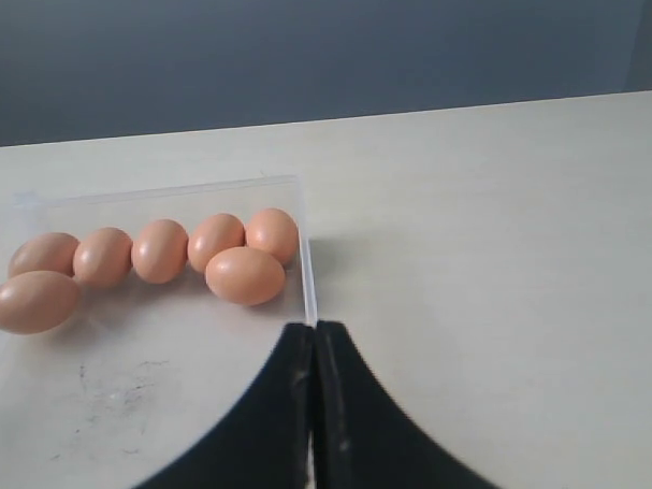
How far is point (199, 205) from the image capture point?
0.454 meters

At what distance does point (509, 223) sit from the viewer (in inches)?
18.01

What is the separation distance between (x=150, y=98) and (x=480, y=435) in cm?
89.4

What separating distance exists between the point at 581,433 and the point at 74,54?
98.1 cm

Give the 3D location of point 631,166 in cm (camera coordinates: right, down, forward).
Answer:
(29.3, -7.6, 51.4)

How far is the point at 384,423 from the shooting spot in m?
0.079

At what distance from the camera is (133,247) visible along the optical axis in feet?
1.308

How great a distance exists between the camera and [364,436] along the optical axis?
0.075m

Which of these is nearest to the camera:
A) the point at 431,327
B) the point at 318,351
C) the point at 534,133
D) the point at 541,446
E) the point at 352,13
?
the point at 318,351

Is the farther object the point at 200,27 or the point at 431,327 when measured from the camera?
the point at 200,27

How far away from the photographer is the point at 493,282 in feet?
1.293

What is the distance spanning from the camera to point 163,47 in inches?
36.51

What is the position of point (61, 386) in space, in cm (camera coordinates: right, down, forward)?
(-17.2, 9.2, 35.1)

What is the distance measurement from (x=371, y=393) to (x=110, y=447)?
0.273 meters

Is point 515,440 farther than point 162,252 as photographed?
No

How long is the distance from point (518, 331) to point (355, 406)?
0.298 meters

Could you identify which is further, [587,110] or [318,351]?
[587,110]

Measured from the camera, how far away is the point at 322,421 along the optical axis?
9.2 cm

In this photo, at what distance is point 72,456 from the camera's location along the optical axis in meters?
0.307

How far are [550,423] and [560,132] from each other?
39.0 centimetres

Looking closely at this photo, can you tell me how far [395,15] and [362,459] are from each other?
92.7 cm

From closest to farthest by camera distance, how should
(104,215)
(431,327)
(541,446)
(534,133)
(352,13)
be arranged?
1. (541,446)
2. (431,327)
3. (104,215)
4. (534,133)
5. (352,13)

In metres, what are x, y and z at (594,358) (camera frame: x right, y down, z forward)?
(0.163, 0.069, 0.331)
